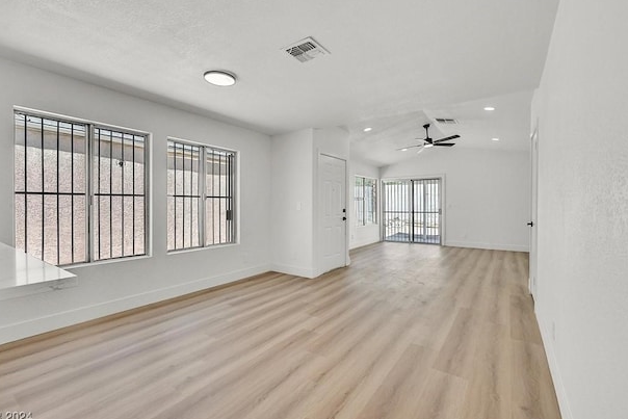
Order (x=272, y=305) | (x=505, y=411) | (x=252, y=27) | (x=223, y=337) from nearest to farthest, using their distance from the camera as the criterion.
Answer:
1. (x=505, y=411)
2. (x=252, y=27)
3. (x=223, y=337)
4. (x=272, y=305)

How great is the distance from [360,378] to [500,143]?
23.3 feet

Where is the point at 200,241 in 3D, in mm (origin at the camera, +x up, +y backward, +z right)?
(-477, -4300, -1699)

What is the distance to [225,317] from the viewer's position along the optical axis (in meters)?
3.15

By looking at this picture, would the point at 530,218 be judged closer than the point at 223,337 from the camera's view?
No

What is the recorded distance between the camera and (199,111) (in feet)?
12.9

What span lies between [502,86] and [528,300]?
260 cm

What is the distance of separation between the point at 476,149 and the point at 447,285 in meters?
5.33

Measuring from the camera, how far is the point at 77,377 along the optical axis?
2.04 metres

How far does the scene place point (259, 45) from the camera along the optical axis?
7.61ft

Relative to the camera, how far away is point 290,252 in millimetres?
5168

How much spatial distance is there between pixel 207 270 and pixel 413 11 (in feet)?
12.8

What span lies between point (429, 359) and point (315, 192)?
10.3 feet

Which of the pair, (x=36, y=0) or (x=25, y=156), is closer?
(x=36, y=0)

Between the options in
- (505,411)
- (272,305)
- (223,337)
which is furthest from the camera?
(272,305)

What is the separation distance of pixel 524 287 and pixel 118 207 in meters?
5.60

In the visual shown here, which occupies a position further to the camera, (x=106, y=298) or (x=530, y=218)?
(x=530, y=218)

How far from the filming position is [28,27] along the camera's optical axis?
206 centimetres

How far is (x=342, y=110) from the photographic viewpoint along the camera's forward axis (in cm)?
397

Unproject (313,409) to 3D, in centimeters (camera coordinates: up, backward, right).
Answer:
(-120, -176, -1)

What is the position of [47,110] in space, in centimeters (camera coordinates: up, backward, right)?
(96, -275, -259)

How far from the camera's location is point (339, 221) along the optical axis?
18.6 ft

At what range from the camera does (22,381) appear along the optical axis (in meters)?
1.98
